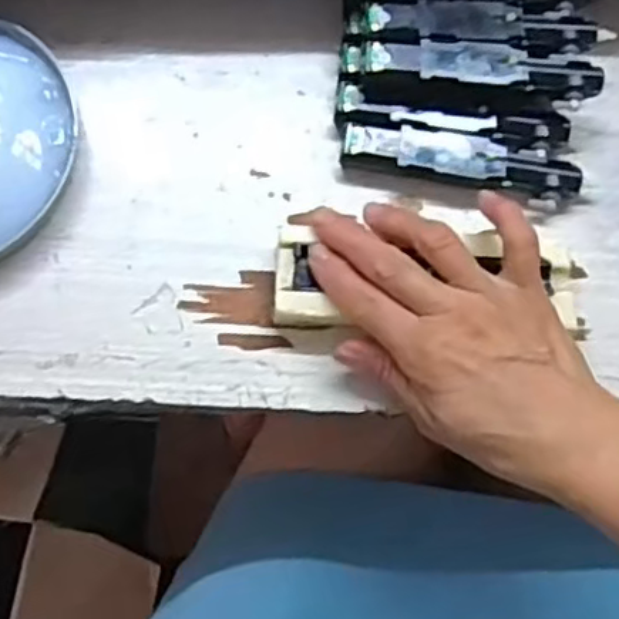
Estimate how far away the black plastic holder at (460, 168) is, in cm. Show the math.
Edges: (340, 138), (582, 184)
Actual span ≈ 12.5 cm
Apparent span = √((582 − 340)² + (184 − 138)²) = 246 px
Focal length ≈ 850 px
Distance from the camera = focal length × actual span / apparent span = 850 × 12.5 / 246 = 43.2 cm
